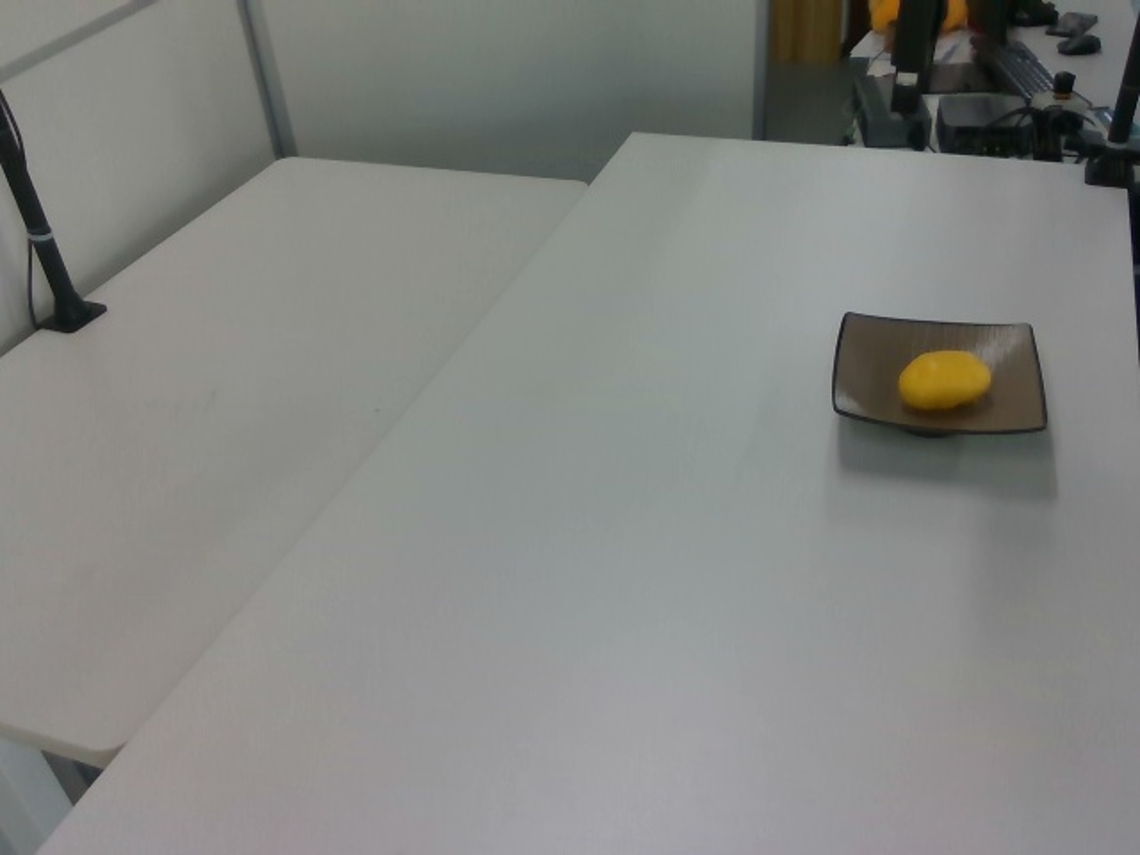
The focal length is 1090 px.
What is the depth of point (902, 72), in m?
0.904
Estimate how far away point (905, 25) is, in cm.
87.1
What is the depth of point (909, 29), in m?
0.871
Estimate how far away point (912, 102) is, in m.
0.922
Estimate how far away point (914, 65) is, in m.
0.882
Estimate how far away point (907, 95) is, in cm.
91.4
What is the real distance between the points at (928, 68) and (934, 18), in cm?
9.9
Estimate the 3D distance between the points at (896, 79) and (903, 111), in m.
0.028
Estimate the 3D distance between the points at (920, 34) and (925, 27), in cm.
0.6
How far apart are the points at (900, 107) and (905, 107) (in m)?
0.004
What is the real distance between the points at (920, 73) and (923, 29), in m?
0.047
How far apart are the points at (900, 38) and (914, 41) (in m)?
0.037
